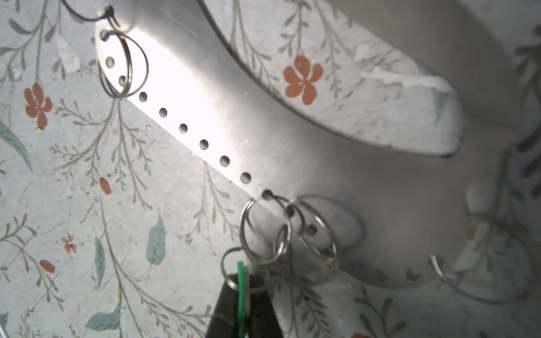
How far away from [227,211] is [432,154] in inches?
2.99

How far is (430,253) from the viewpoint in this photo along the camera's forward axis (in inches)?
3.69

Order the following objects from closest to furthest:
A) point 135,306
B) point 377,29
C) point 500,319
point 377,29 < point 500,319 < point 135,306

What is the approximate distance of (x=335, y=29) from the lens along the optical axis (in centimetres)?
7.7

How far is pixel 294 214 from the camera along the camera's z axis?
9.7cm

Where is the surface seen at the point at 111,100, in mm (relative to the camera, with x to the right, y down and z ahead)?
(-69, -28, 95)

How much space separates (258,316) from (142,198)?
0.070m

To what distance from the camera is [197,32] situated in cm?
8.1

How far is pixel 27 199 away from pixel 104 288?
2.44 inches

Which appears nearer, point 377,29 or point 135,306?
point 377,29

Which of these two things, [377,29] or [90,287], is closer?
[377,29]

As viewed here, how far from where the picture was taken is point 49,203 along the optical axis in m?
0.116

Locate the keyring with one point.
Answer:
(240, 307)

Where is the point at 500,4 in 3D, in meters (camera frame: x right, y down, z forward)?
(0.063, -0.043, 0.070)

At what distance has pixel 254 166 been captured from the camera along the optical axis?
9.4 centimetres

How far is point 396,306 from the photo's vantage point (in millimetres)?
102

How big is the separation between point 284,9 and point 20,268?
198 mm

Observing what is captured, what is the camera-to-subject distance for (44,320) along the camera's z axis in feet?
0.471
